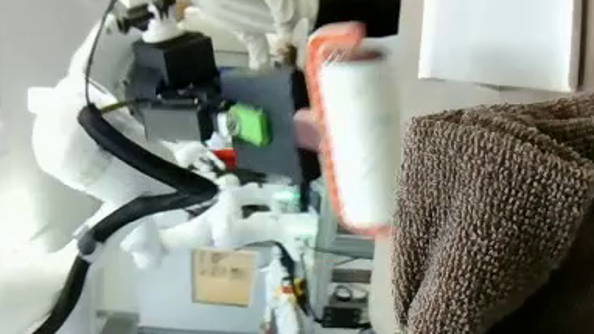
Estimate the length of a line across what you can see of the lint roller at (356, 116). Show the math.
Actual size ≈ 11.8 cm
Edges: (342, 24), (375, 233)
Size in pixels = √((375 − 342)² + (233 − 24)²) = 212 px
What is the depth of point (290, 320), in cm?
228.8
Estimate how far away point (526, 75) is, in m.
0.36
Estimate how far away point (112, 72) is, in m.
0.44
